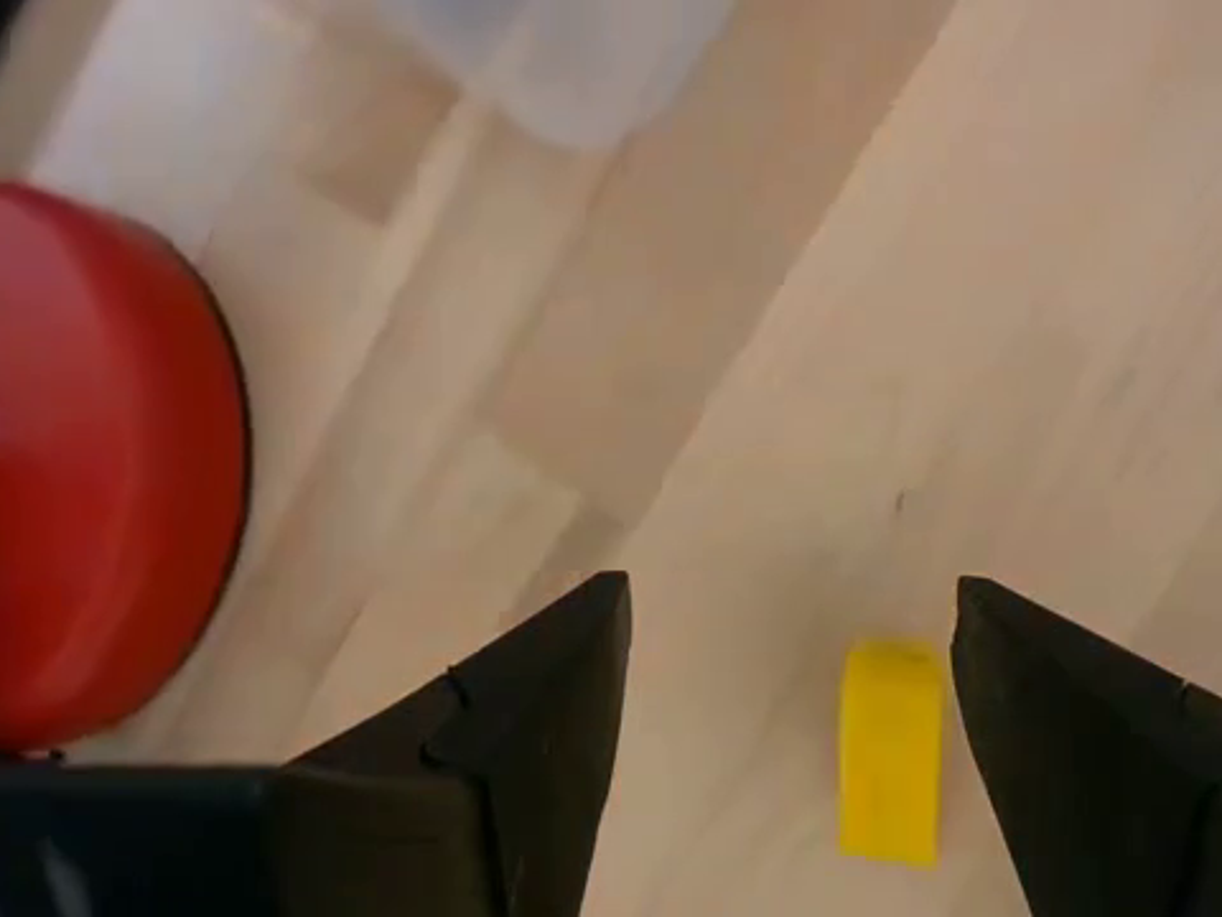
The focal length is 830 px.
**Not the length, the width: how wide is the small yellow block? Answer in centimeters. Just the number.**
1.9

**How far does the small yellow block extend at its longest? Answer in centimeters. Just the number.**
4.2

